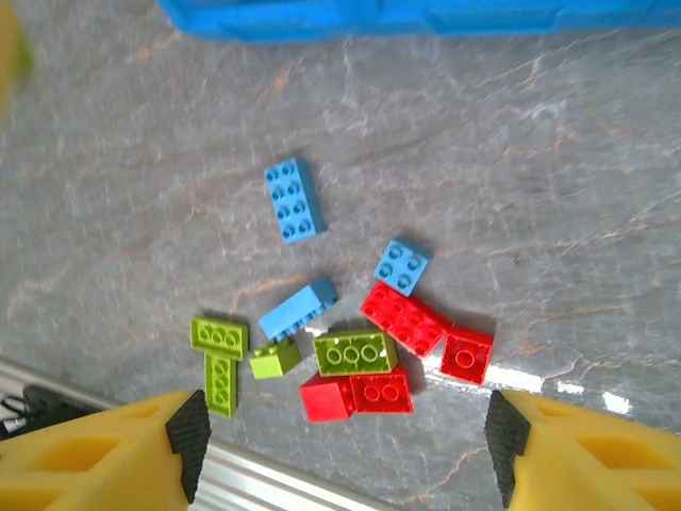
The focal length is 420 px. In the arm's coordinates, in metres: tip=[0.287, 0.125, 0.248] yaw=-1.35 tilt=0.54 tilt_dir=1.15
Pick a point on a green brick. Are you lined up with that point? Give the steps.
Green brick: at (353, 351)
Where the gripper would land: (485, 260)
Gap right in the image ≈ -0.099 m
Gap up in the image ≈ -0.081 m
Image right, in the arm's axes = (cos(yaw), sin(yaw)) = (cos(-1.35), sin(-1.35)) = (0.219, -0.976)
Image up, in the arm's axes = (-sin(yaw), cos(yaw)) = (0.976, 0.219)
Move = gap right × image right + gap up × image up = -0.099 × (0.219, -0.976) + (-0.081) × (0.976, 0.219) = (-0.101, 0.079) m
Target = tip + move = (0.287, 0.125) + (-0.101, 0.079) = (0.186, 0.204) m
Length of the move = √((-0.101)² + 0.079²) = 0.128 m
Lined up (within 0.02 m)? 0.128 ≥ 0.02, so no
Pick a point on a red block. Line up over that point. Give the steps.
Red block: at (377, 393)
Where the gripper would land: (485, 260)
Gap right in the image ≈ -0.075 m
Gap up in the image ≈ -0.109 m
Image right, in the arm's axes = (cos(yaw), sin(yaw)) = (cos(-1.35), sin(-1.35)) = (0.219, -0.976)
Image up, in the arm's axes = (-sin(yaw), cos(yaw)) = (0.976, 0.219)
Move = gap right × image right + gap up × image up = -0.075 × (0.219, -0.976) + (-0.109) × (0.976, 0.219) = (-0.123, 0.049) m
Target = tip + move = (0.287, 0.125) + (-0.123, 0.049) = (0.164, 0.174) m
Length of the move = √((-0.123)² + 0.049²) = 0.132 m
Already lined up (within 0.02 m)? 0.132 ≥ 0.02, so no
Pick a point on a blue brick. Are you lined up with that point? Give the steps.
Blue brick: at (289, 178)
Where the gripper would land: (485, 260)
Gap right in the image ≈ -0.151 m
Gap up in the image ≈ 0.061 m
Image right, in the arm's axes = (cos(yaw), sin(yaw)) = (cos(-1.35), sin(-1.35)) = (0.219, -0.976)
Image up, in the arm's axes = (-sin(yaw), cos(yaw)) = (0.976, 0.219)
Move = gap right × image right + gap up × image up = -0.151 × (0.219, -0.976) + 0.061 × (0.976, 0.219) = (0.026, 0.161) m
Target = tip + move = (0.287, 0.125) + (0.026, 0.161) = (0.313, 0.286) m
Length of the move = √(0.026² + 0.161²) = 0.163 m
Lined up (within 0.02 m)? 0.163 ≥ 0.02, so no
